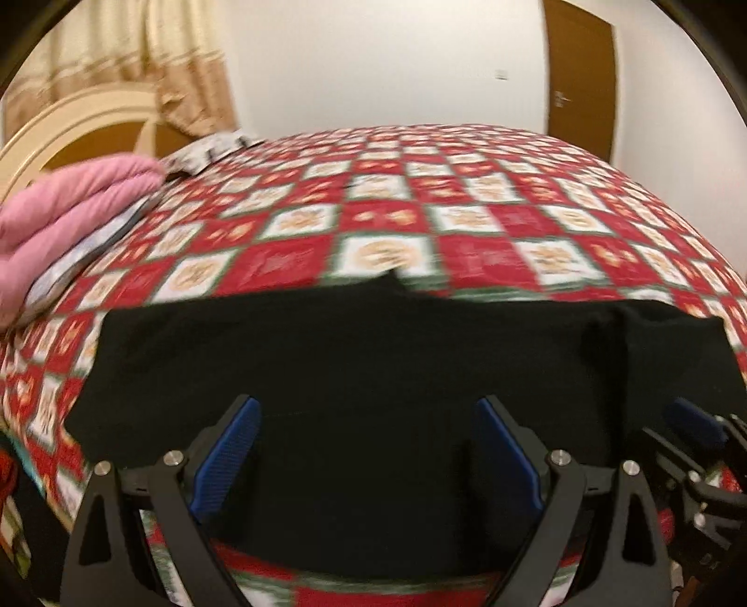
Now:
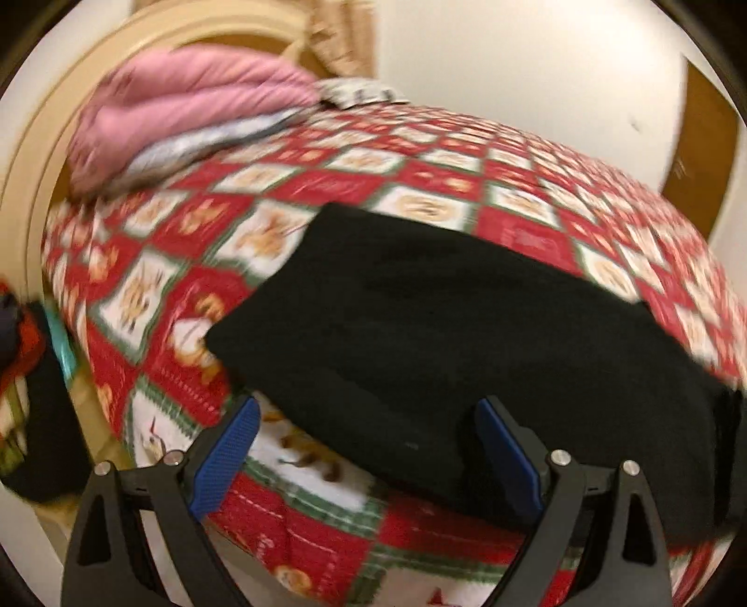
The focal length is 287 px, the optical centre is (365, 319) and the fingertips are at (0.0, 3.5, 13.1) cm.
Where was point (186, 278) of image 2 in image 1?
[64, 389]
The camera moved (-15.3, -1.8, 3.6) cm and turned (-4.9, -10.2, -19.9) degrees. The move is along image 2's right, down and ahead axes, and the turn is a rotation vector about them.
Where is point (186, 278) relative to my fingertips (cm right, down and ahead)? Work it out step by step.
Same point in image 1: (64, 389)
Lens distortion: too large to triangulate
Depth ≈ 18.1 cm
Right of the camera ≈ -13.2 cm
Down from the camera ≈ -3.0 cm
Offset = (right, down, depth) − fingertips = (-13.2, -3.0, 18.1) − (0.0, 3.5, 13.1) = (-13.2, -6.5, 5.0) cm
Between the fingers? no
